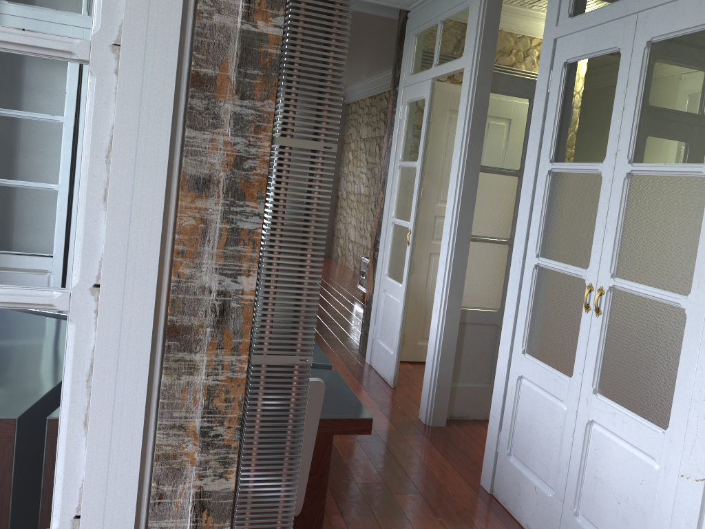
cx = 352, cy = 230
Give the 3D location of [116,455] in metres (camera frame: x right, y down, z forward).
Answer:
(-0.43, 0.41, 1.10)

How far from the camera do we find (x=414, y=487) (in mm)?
2945

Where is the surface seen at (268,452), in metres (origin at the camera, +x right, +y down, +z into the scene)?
(-0.16, 0.42, 1.14)

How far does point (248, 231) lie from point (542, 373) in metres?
1.96

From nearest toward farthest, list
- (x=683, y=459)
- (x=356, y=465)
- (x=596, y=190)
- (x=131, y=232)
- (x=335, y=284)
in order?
(x=131, y=232) → (x=683, y=459) → (x=596, y=190) → (x=356, y=465) → (x=335, y=284)

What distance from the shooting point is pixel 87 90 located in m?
1.05

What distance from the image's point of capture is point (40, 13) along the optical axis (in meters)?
1.01

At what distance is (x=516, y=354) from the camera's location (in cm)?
286

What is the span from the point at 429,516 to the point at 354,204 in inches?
294

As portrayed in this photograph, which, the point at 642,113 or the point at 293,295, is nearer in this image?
the point at 293,295

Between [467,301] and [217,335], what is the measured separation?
2.89 m

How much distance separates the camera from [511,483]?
2805 millimetres

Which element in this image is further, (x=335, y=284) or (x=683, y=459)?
(x=335, y=284)

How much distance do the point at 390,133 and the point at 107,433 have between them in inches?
160

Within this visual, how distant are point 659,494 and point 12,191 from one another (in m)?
2.07

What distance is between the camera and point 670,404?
78.8 inches

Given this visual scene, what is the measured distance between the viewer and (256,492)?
115cm

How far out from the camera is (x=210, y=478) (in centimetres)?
114

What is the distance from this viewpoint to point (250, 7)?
1069 millimetres

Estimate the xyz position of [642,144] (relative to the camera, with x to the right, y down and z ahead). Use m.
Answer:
(1.06, -0.31, 2.23)

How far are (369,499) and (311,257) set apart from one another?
204cm

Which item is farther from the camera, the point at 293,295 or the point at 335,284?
the point at 335,284

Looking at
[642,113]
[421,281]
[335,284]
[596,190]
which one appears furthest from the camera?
[335,284]
